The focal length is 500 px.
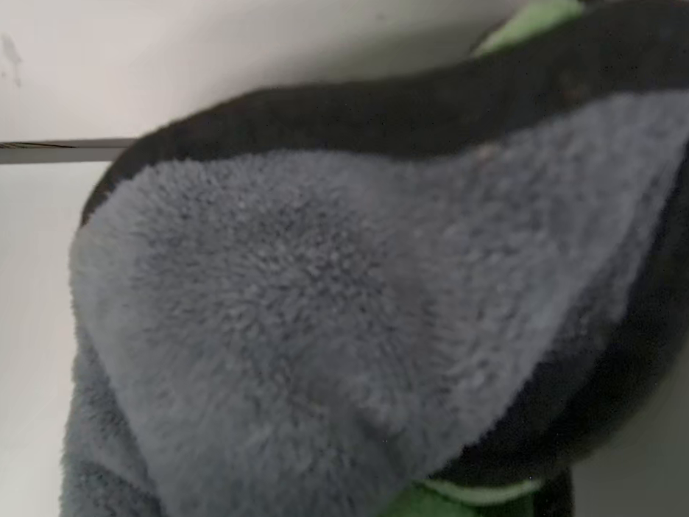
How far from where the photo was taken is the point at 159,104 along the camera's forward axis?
14.2cm

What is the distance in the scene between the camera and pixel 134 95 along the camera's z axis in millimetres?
138

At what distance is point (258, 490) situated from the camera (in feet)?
0.22

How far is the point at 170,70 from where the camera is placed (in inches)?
5.22

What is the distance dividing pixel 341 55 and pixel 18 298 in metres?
0.13

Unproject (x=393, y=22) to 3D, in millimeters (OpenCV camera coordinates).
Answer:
(12, -60, 135)

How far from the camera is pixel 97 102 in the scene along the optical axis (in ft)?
0.45

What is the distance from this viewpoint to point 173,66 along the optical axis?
5.18 inches

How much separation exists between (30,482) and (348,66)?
0.488 ft

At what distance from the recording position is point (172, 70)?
13.3cm

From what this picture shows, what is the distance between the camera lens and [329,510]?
6.9 centimetres

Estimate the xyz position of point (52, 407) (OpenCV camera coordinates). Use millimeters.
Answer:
(-93, 44, 147)

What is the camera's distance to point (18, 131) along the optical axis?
14.1 cm

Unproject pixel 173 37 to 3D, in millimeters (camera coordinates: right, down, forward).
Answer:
(-45, -54, 124)
